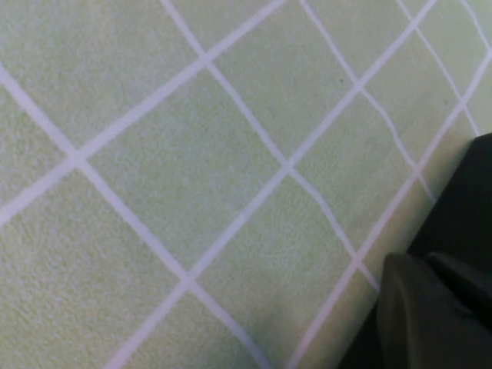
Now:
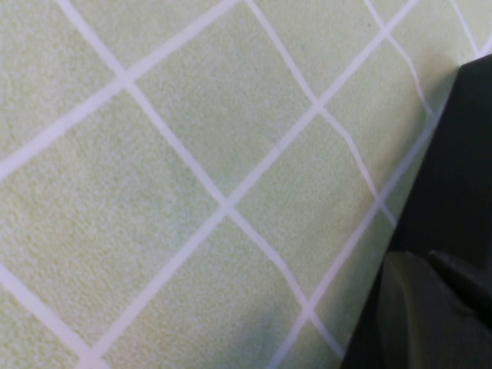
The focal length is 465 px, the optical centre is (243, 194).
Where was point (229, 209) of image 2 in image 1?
[190, 283]
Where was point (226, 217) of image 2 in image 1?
[187, 292]
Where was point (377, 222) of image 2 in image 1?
[354, 283]
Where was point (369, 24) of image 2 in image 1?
[341, 80]
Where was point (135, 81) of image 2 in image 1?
[88, 159]
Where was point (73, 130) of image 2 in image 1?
[19, 215]
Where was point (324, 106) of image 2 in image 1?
[294, 167]
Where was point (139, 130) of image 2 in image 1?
[91, 209]
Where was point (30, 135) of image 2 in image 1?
out of view
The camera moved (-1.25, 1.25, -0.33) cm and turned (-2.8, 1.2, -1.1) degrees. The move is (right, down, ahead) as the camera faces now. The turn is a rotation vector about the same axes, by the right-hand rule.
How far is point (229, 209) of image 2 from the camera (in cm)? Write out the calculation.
In image 1: (190, 283)
Lens distortion: small
Corrected for the turn = (190, 283) rotated by (2.8, -1.2, 1.1) degrees = (179, 259)
Parallax in x = 179 − 229 = -50 px
Pixels from centre = 179 − 243 = -64 px
Depth = (focal length × move right − pixels from centre × move ahead) / parallax = (465 × (-1.25) − (-64) × (-0.33)) / (-50) = (-581.25 − 21.12) / (-50) = -602.37 / (-50) = 12.0 cm
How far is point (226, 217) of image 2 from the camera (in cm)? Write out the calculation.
In image 1: (187, 292)
Lens distortion: small
Corrected for the turn = (187, 292) rotated by (2.8, -1.2, 1.1) degrees = (176, 268)
Parallax in y = 268 − 217 = 51 px
Pixels from centre = 268 − 194 = 74 px
Depth = (focal length × move down − pixels from centre × move ahead) / parallax = (465 × 1.25 − 74 × (-0.33)) / 51 = (581.25 − (-24.42)) / 51 = 605.67 / 51 = 11.9 cm
